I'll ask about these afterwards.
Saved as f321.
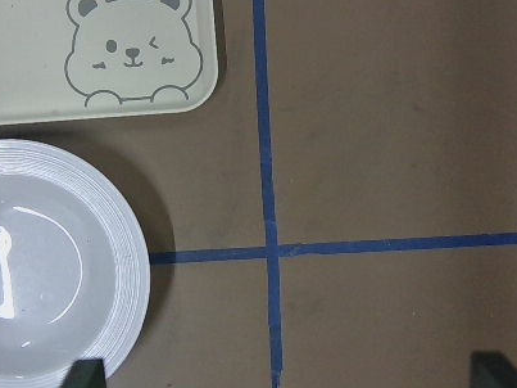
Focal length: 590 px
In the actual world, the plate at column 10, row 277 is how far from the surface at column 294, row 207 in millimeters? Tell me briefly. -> Around 247 millimeters, point to point.
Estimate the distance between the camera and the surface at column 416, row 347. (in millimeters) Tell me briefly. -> Roughly 523 millimeters from the viewpoint.
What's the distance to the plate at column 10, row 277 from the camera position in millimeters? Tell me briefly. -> Depth: 504 millimeters.
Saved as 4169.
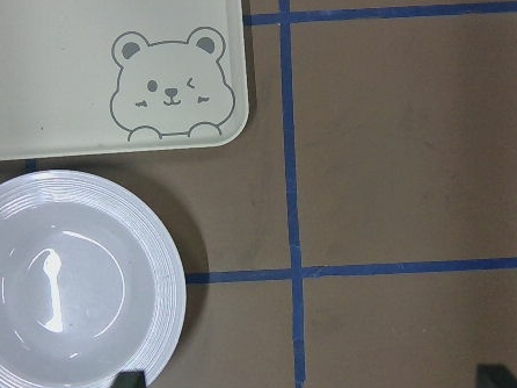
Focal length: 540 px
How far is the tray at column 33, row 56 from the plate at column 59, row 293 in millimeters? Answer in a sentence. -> I get 222 millimeters.
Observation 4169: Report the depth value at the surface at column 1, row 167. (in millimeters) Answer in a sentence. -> The depth is 508 millimeters.
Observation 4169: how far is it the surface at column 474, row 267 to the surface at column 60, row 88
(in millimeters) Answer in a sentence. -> That's roughly 422 millimeters.
